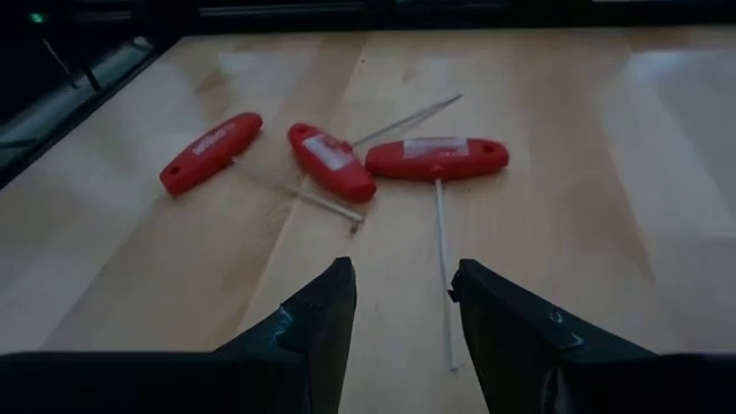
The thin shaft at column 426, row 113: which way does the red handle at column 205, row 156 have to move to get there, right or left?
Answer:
Right
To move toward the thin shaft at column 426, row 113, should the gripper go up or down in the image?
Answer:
Up
